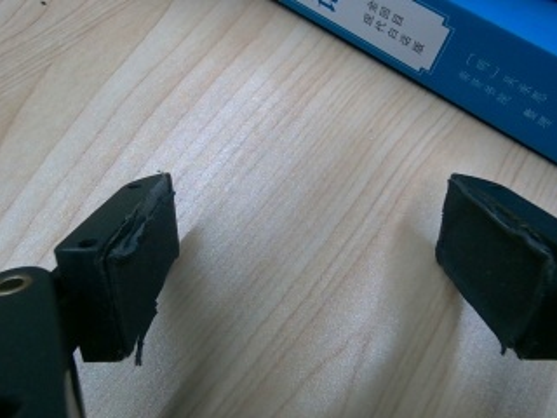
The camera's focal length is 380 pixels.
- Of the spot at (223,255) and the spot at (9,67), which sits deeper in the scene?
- the spot at (9,67)
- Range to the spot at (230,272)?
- approximately 100 mm
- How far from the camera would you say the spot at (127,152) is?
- approximately 116 mm
